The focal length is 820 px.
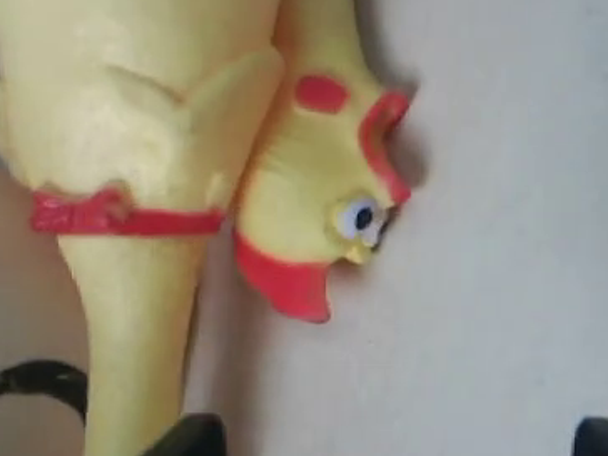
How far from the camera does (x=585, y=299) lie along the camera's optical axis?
0.199 m

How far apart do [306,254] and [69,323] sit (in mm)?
78

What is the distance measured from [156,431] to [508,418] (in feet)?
0.326

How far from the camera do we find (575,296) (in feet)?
0.659

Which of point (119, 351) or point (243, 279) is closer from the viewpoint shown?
point (119, 351)

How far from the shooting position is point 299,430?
254 millimetres

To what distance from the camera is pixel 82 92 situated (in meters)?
0.219

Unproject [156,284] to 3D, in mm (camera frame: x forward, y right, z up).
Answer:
(234, -41, -16)

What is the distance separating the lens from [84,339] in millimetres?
263

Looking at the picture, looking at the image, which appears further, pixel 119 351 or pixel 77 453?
pixel 77 453

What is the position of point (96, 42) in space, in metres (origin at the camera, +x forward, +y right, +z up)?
(0.216, -0.051, 0.046)

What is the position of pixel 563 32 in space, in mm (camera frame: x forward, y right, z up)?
(220, 71, 53)

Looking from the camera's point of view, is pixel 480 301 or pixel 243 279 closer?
pixel 480 301

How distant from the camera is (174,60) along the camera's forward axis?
21.5 centimetres

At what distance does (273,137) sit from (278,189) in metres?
0.016

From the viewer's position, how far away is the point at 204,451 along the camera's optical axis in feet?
0.346

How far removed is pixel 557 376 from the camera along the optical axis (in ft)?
0.654

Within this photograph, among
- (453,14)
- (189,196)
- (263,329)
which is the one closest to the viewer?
(189,196)

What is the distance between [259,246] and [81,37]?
73mm

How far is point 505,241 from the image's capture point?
8.59 inches

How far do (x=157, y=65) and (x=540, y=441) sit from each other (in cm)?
13.5

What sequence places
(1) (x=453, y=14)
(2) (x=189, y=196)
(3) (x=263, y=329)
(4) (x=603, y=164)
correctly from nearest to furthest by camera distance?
(4) (x=603, y=164)
(2) (x=189, y=196)
(1) (x=453, y=14)
(3) (x=263, y=329)

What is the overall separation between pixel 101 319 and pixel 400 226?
0.292 ft
